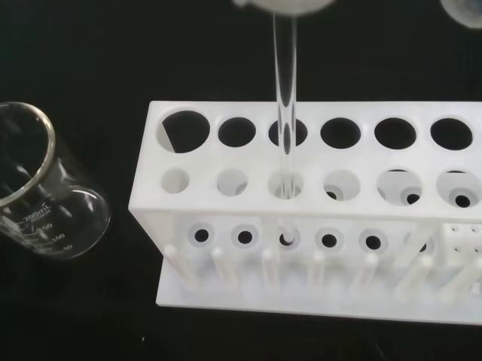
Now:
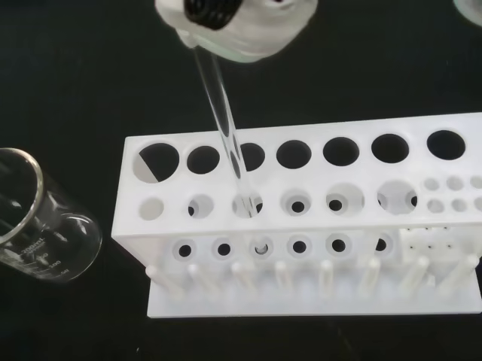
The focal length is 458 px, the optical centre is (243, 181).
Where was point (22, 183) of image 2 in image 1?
[30, 145]
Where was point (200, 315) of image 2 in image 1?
[215, 307]
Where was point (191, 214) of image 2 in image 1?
[220, 191]
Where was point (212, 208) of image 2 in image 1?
[245, 186]
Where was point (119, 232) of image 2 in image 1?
[137, 204]
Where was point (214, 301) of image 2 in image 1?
[231, 293]
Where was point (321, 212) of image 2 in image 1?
[373, 199]
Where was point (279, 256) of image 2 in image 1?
[309, 248]
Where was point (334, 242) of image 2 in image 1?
[368, 238]
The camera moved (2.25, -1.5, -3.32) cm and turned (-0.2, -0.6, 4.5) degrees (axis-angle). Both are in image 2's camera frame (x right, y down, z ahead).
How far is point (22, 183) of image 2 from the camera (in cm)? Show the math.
Same point in image 1: (30, 145)
Lens distortion: small
Without the rotation = (30, 145) rotated by (0.2, 0.6, -4.5) degrees = (34, 160)
Shift in y = 160 - 183 = -23 px
Pixels from centre = 160 - 181 = -21 px
Depth = (focal length * move down - pixels from centre * move ahead) / shift = (458 * (-1.5) - (-21) * (-3.32)) / (-23) = (-687 - 69.72) / (-23) = -756.72 / (-23) = 32.9 cm
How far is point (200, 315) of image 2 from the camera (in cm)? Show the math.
Same point in image 1: (215, 307)
Lens distortion: small
Without the rotation = (215, 307) rotated by (0.2, 0.6, -4.5) degrees = (230, 307)
Shift in x = 230 - 200 = 30 px
Pixels from centre = 230 - 243 = -13 px
Depth = (focal length * move right - pixels from centre * move ahead) / shift = (458 * 2.25 - (-13) * (-3.32)) / 30 = (1030.5 - 43.16) / 30 = 987.34 / 30 = 32.9 cm
